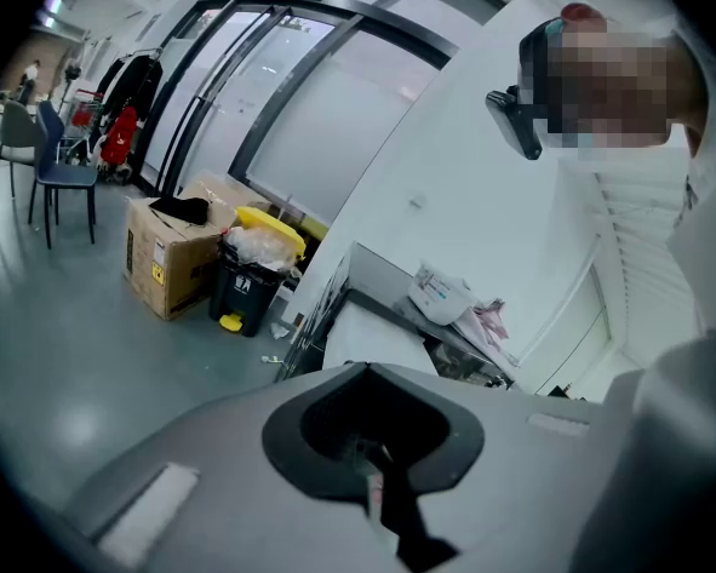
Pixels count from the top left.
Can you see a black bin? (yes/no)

Yes

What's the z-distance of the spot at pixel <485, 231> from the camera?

1076mm

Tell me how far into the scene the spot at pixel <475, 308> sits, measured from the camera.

480mm

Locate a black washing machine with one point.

No black washing machine in this image

